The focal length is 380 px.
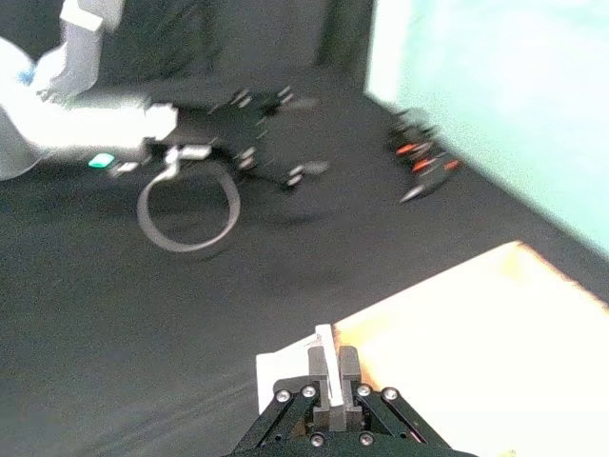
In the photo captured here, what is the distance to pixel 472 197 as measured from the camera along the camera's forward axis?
470 mm

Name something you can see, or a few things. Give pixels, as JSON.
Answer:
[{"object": "pale angle iron", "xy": [286, 367]}]

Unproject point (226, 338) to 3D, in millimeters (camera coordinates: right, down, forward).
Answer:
(-62, 88, 300)

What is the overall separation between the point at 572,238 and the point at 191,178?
0.449m

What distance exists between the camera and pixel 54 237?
369 mm

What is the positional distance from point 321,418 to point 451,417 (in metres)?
0.182

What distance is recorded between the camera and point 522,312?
0.339 meters

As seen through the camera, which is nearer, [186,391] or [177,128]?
[186,391]

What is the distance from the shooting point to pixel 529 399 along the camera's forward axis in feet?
0.913

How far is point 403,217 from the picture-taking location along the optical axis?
0.432 meters

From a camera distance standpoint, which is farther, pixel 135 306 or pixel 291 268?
pixel 291 268

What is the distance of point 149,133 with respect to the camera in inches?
11.59

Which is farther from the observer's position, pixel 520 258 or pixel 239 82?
pixel 239 82

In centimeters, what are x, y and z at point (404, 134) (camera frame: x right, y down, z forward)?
(13.7, -12.8, 50.6)

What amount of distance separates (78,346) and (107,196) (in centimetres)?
19.1

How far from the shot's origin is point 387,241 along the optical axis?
401mm

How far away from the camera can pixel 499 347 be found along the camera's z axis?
0.310 metres

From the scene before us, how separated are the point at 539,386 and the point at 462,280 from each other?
9.8 cm
